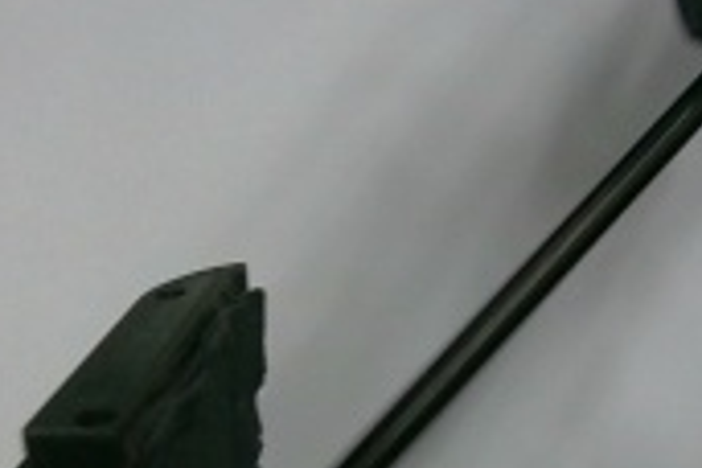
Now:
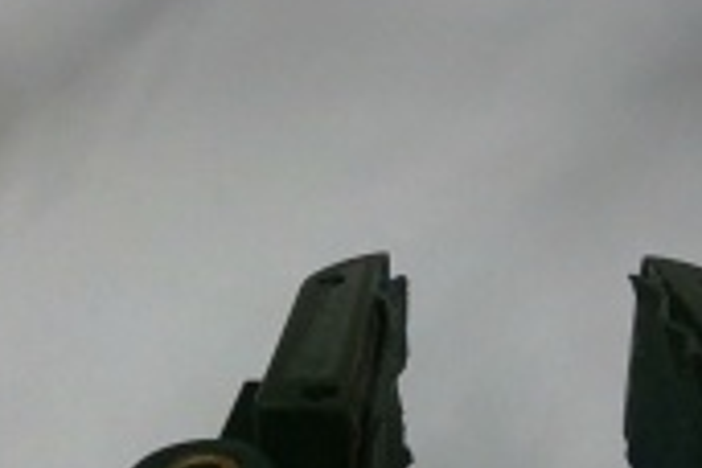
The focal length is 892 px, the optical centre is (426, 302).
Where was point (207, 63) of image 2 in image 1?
[94, 152]
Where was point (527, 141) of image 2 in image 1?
[416, 199]
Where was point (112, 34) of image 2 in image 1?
[0, 132]
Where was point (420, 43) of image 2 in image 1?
[307, 106]
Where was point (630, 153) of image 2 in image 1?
[521, 200]
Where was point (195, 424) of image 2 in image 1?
out of view
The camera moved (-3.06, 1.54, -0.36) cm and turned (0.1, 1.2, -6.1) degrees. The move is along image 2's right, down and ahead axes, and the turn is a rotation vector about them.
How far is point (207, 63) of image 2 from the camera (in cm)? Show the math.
Match in image 1: (94, 152)
Lens distortion: small
With the camera's turn undone = (94, 152) rotated by (-0.1, -1.2, 6.1) degrees = (91, 117)
Shift in x = 91 - 207 = -116 px
Pixels from centre = 91 - 426 = -335 px
Depth = (focal length * move right - pixels from centre * move ahead) / shift = (892 * (-3.06) - (-335) * (-0.36)) / (-116) = (-2729.52 - 120.6) / (-116) = -2850.12 / (-116) = 24.6 cm
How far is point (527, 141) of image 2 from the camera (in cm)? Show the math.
Match in image 1: (416, 199)
Lens distortion: small
With the camera's turn undone = (416, 199) rotated by (-0.1, -1.2, 6.1) degrees = (408, 199)
Shift in x = 408 - 527 = -119 px
Pixels from centre = 408 - 426 = -18 px
Depth = (focal length * move right - pixels from centre * move ahead) / shift = (892 * (-3.06) - (-18) * (-0.36)) / (-119) = (-2729.52 - 6.48) / (-119) = -2736 / (-119) = 23.0 cm
